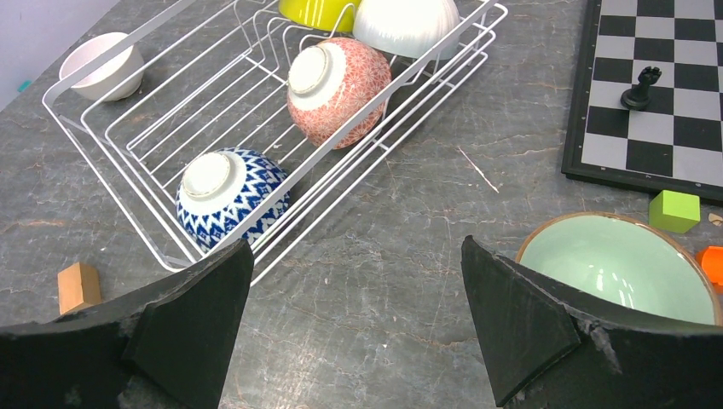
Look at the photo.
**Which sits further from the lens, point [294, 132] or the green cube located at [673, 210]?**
Point [294, 132] sits farther back.

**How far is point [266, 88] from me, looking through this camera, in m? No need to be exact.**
Roughly 0.50 m from the viewpoint.

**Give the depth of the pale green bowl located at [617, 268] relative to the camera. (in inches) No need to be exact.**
About 11 in from the camera.

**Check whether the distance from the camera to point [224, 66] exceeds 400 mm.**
Yes.

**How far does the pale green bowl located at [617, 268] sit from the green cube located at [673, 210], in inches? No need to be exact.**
About 3 in, straight-line.

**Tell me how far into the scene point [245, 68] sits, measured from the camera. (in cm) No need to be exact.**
The depth is 52 cm.

